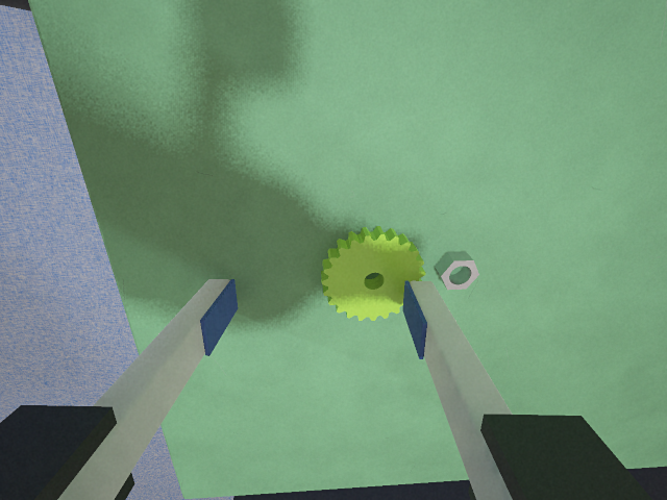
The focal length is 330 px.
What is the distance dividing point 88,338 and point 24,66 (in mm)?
913

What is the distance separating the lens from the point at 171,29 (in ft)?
0.339

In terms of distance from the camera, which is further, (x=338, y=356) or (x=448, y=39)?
(x=338, y=356)

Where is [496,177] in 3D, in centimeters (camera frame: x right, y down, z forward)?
(6.9, -3.1, 13.8)

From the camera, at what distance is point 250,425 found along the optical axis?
20.5cm

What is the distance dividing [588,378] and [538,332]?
0.217 ft

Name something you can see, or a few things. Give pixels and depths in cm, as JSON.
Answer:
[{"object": "gear", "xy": [364, 261], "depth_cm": 14.3}, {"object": "nut", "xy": [460, 276], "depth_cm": 15.8}]

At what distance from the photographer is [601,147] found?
0.136m

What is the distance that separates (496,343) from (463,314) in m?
0.034

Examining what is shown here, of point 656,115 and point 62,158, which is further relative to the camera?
point 62,158

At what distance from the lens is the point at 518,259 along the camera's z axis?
16.1cm

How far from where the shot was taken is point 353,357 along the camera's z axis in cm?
18.4

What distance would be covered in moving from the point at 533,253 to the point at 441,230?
51 mm

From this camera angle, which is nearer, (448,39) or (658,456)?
(448,39)

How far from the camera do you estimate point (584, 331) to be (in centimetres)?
19.1

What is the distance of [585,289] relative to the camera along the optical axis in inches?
6.86

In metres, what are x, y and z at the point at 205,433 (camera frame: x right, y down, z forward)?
(-0.080, 0.116, 0.205)

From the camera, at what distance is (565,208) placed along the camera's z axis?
5.86 inches
